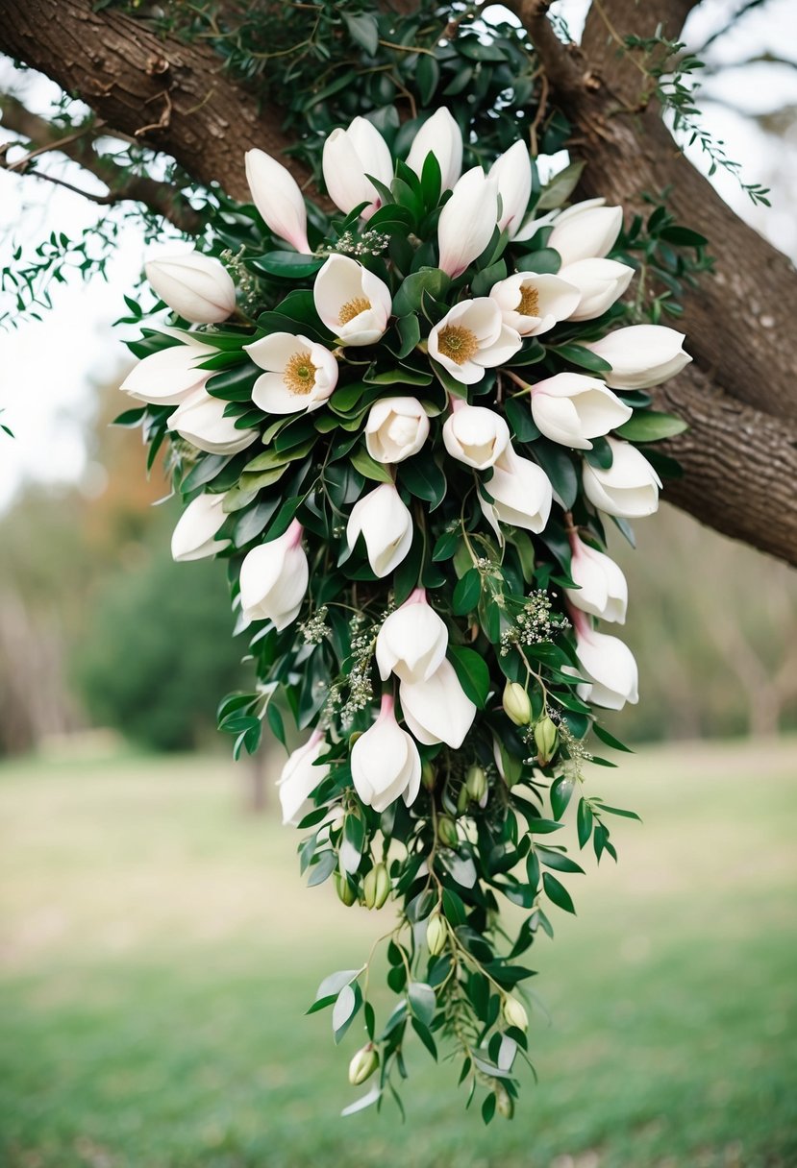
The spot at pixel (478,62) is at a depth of 1178 mm.
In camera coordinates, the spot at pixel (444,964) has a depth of 1047 mm.
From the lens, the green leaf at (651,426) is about 1069 mm away.
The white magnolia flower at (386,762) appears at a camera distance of 977 mm.
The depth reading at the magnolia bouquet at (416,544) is 1023 mm.
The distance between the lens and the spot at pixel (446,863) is 1056 mm.
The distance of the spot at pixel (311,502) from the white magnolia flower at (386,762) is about 198 mm.
